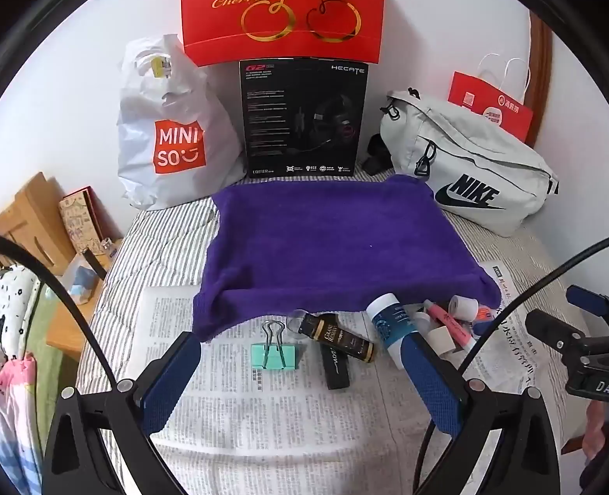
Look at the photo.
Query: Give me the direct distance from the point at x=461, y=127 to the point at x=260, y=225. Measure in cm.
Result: It comes to 38.6 cm.
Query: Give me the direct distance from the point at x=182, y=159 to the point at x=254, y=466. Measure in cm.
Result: It comes to 38.8 cm.
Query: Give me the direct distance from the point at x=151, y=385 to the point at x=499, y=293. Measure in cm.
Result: It comes to 36.7 cm.
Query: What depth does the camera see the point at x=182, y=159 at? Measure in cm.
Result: Somewhere near 30.8 cm.
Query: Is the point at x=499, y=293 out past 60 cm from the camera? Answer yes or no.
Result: No
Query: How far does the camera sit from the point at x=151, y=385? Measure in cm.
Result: 5.9 cm or so.
